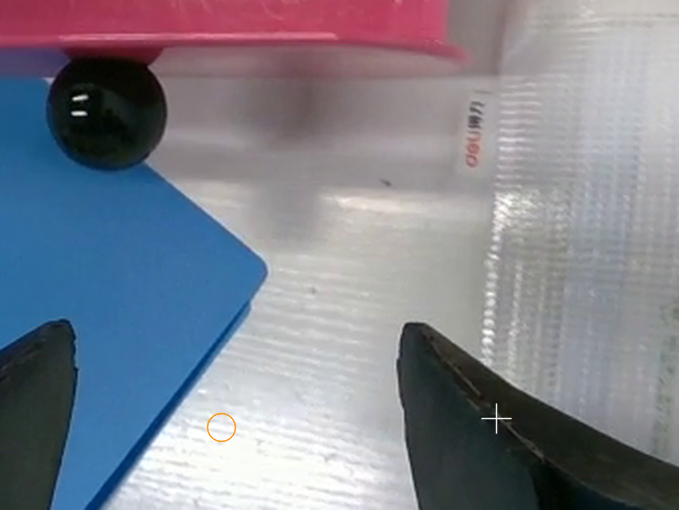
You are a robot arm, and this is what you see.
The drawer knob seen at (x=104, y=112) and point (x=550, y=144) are 13.0cm apart.
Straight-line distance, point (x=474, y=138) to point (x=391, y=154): 2.6cm.
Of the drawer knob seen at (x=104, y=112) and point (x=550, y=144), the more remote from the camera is point (x=550, y=144).
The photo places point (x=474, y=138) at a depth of 24.4cm.
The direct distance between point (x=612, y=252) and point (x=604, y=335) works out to 2.4cm.
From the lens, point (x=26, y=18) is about 21.8cm away.
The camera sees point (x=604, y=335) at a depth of 23.0cm.
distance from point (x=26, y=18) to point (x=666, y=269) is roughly 19.5cm
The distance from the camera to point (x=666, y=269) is 22.7cm.
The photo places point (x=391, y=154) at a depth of 25.1cm.
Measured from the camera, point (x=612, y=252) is 23.1cm away.
